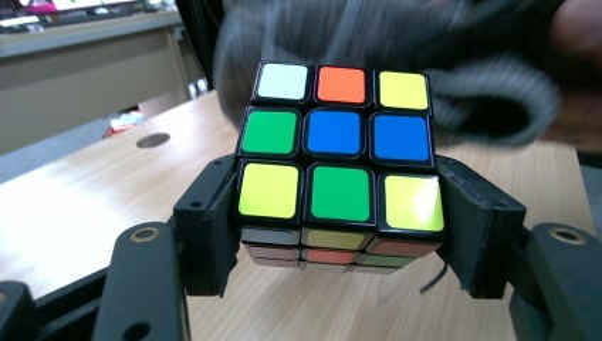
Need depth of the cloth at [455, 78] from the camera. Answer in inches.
Approximately 4.9 in.

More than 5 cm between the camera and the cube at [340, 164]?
Yep.

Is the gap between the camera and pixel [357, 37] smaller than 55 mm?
Nope.

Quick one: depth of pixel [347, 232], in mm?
Approximately 78 mm.

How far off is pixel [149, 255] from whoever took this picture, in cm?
Approximately 6.5 cm.

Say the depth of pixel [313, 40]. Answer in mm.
Approximately 142 mm.

